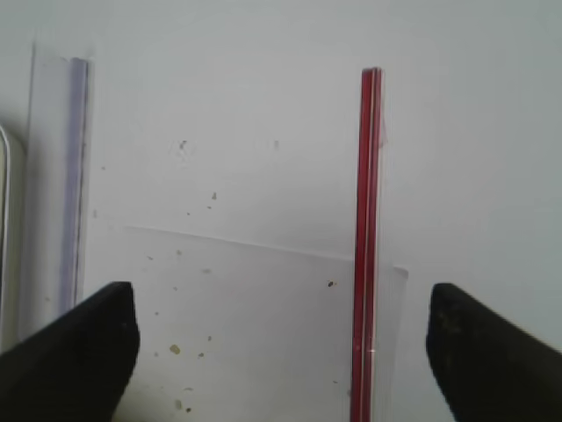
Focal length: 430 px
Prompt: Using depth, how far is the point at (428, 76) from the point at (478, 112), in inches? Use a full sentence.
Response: Going straight from the point at (428, 76) to the point at (478, 112) covers 1.3 in.

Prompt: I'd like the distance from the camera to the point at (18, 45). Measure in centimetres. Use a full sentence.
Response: From the lens, the point at (18, 45) is about 25.2 cm away.

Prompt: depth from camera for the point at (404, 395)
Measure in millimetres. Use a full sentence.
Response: The point at (404, 395) is at a depth of 227 mm.

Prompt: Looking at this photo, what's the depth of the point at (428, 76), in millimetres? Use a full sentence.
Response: From the lens, the point at (428, 76) is about 231 mm away.

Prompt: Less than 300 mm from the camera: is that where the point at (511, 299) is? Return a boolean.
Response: True

